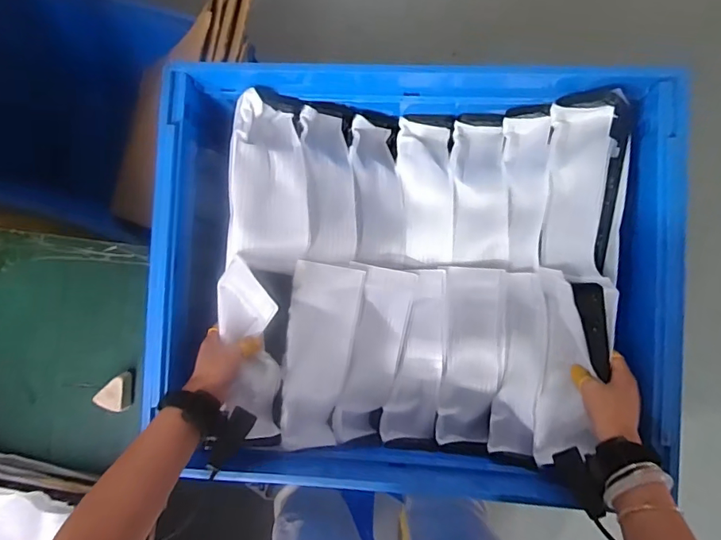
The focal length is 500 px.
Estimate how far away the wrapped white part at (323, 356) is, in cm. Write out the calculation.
Edges: (331, 265), (300, 449)
Real size ~ 25.4 cm
Size in pixels = sqrt((331 - 300)**2 + (449 - 265)**2) = 187 px
Depth = focal length * real size / size in pixels = 500 * 25.4 / 187 = 67.9 cm
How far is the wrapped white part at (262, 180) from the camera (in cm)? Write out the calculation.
Edges: (255, 89), (250, 267)
Real size ~ 23.9 cm
Size in pixels = sqrt((255 - 250)**2 + (267 - 89)**2) = 178 px
Depth = focal length * real size / size in pixels = 500 * 23.9 / 178 = 67.1 cm
